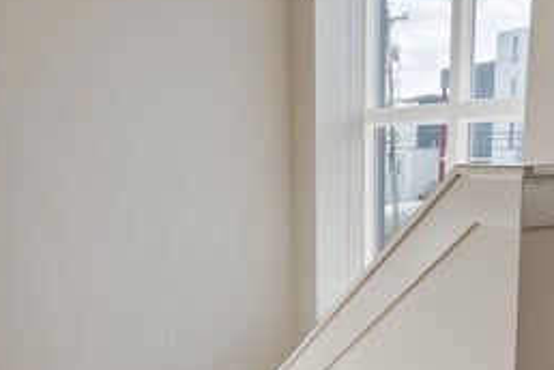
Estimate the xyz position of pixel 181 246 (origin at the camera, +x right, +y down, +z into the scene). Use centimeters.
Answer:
(-45, 30, 324)

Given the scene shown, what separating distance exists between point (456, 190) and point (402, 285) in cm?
22

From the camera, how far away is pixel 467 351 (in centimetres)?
105

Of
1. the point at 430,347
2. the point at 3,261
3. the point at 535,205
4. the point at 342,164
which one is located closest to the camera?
the point at 535,205

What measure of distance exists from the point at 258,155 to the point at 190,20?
69 centimetres

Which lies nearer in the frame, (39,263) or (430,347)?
(430,347)

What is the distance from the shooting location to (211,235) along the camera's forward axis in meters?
3.31

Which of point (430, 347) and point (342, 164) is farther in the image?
point (342, 164)

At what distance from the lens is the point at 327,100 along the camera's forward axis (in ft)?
11.0

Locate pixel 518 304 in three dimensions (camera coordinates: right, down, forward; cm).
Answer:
(35, 17, 95)

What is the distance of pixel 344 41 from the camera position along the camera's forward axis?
339cm

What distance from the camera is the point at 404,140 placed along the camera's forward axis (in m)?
3.28

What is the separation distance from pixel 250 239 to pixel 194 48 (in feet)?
3.08

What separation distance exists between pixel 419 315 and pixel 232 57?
239cm

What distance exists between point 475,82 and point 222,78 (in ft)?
3.86

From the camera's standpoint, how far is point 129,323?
3135 mm

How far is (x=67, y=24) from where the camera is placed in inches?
117

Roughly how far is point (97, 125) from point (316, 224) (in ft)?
3.64

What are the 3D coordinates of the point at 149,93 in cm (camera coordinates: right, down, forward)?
(-56, -39, 315)

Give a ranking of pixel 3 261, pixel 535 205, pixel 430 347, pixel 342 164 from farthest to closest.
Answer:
pixel 342 164 > pixel 3 261 > pixel 430 347 > pixel 535 205

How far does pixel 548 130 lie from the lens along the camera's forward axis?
2123 millimetres

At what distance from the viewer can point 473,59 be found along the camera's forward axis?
286 centimetres

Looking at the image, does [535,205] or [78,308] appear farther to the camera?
[78,308]
